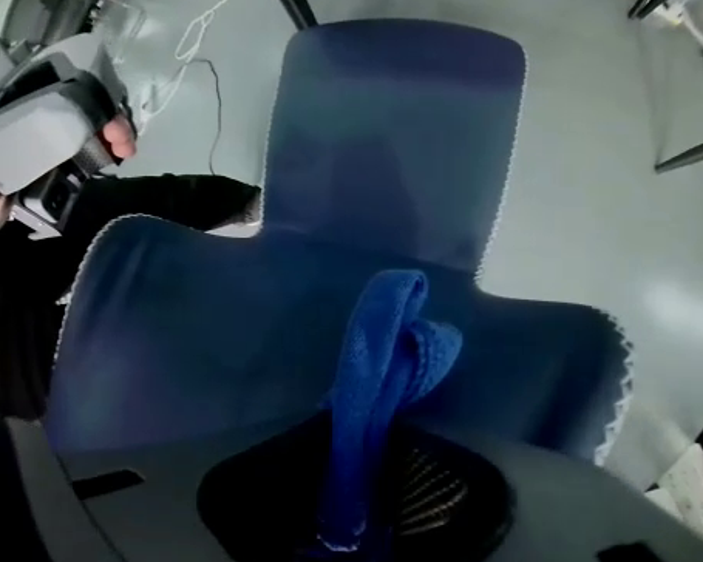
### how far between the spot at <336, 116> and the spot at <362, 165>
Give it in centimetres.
As the crow flies, the spot at <336, 116> to the spot at <362, 165> is 9.1 cm.

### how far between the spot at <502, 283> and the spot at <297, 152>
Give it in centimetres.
As the crow flies, the spot at <502, 283> to the spot at <297, 152> is 73.9 cm.

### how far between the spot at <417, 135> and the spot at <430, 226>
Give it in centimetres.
As the crow flies, the spot at <417, 135> to the spot at <430, 226> is 13.3 cm.

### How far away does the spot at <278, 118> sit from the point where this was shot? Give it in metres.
Measured from the camera, the spot at <278, 118> is 0.346 m away.

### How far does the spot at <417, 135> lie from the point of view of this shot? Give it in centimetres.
The z-distance from the camera to the spot at <417, 135> is 29.7 cm.

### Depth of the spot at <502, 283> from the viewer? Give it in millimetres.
The range from the camera to the spot at <502, 283> is 711 mm.

